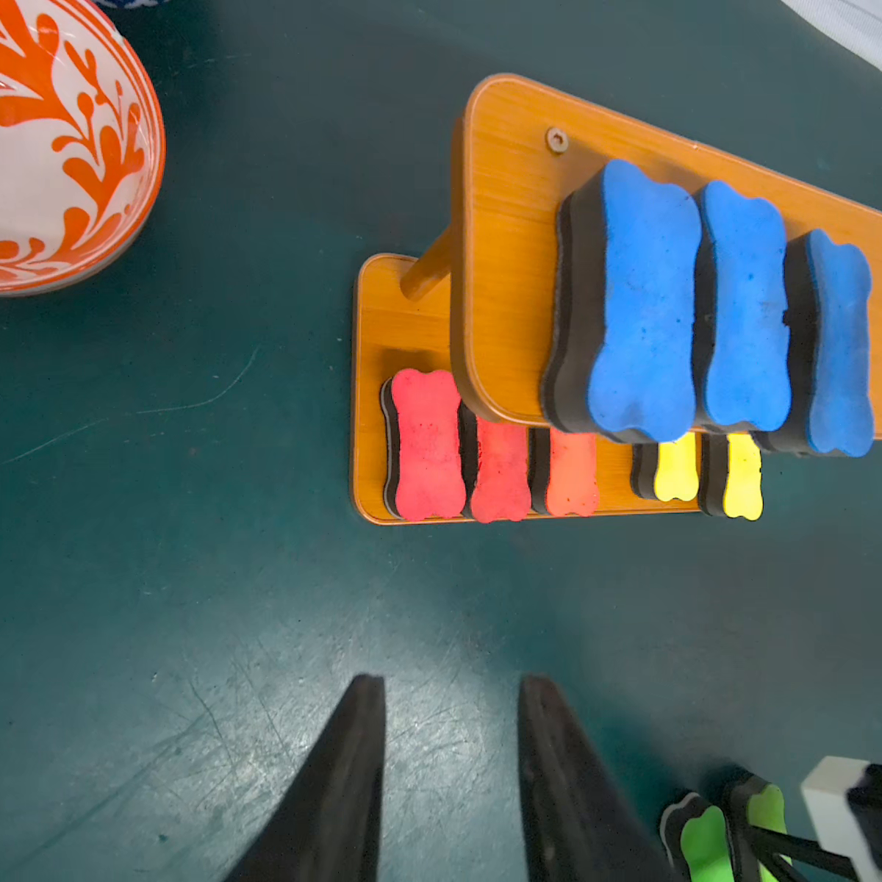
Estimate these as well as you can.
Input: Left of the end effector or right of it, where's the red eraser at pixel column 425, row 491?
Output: left
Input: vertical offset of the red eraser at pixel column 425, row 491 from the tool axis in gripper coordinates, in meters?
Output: down 0.048 meters
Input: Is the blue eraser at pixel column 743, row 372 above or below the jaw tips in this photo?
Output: above
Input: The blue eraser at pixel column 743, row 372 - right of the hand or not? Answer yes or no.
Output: yes
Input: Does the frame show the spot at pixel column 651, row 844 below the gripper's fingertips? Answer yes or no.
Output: yes
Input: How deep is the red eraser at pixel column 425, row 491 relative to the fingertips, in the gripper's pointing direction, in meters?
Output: 0.141 meters
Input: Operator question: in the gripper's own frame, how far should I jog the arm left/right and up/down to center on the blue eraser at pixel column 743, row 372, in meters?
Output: right 0.085 meters, then up 0.036 meters
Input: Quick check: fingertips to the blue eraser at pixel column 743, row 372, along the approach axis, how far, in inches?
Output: 2.9 inches
